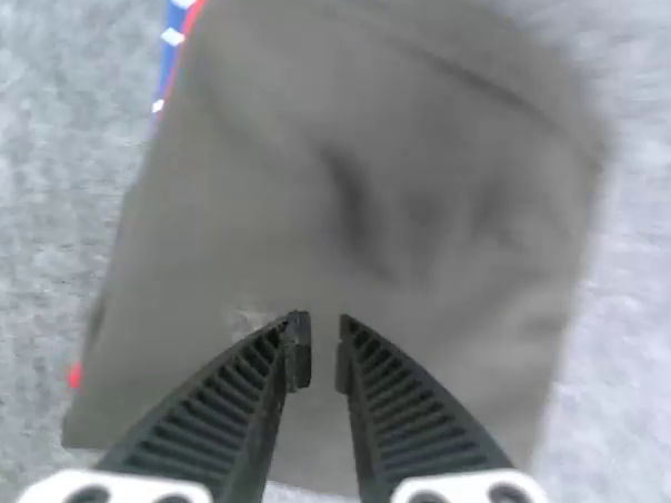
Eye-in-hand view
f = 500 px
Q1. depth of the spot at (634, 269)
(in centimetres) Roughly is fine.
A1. About 25 cm.

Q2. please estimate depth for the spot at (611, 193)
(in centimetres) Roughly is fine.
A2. I'd estimate 24 cm.

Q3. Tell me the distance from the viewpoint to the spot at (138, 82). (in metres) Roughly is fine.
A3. Its depth is about 0.19 m.

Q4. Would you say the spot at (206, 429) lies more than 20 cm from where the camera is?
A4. Nope.

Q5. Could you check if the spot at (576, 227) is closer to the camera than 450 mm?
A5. Yep.

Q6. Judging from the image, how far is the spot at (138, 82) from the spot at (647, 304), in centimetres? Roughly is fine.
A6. Looks like 25 cm.

